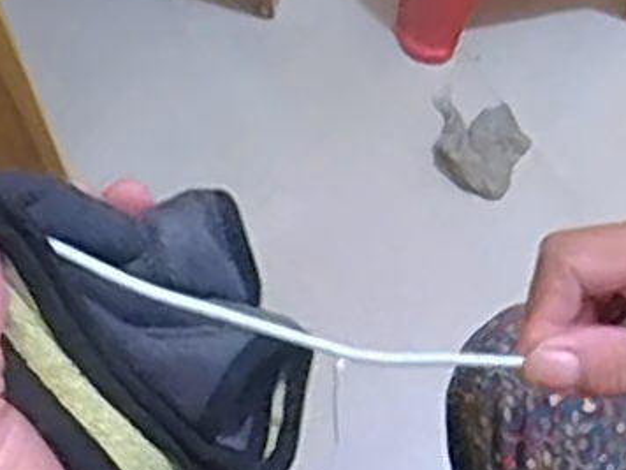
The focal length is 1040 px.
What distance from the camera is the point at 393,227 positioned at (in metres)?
1.286

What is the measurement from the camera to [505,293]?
49.44 inches

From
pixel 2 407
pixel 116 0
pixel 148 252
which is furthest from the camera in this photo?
pixel 116 0

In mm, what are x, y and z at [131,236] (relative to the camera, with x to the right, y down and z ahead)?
(-54, 1, 309)

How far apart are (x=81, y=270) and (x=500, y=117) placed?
1.059m

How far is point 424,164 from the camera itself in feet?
4.234

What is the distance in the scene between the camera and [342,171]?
4.307ft

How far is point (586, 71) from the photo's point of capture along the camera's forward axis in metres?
1.393

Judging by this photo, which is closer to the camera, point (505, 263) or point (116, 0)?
point (505, 263)

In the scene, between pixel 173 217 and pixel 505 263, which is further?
pixel 505 263

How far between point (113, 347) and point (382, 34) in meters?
1.129

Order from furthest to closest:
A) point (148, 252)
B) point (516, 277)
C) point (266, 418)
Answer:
point (516, 277)
point (266, 418)
point (148, 252)

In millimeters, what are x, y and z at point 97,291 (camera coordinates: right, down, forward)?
(-61, 16, 294)

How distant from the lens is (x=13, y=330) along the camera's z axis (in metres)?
0.290

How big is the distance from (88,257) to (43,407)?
44mm

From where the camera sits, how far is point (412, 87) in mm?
1334

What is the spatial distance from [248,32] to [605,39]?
474mm

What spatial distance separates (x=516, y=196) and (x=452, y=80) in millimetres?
175

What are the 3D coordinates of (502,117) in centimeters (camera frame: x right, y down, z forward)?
(23.5, -14.6, 129.9)

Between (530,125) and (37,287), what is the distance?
1.091 meters

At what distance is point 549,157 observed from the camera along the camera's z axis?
1308 mm

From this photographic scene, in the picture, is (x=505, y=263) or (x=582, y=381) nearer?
(x=582, y=381)

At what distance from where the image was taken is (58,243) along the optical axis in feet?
0.966
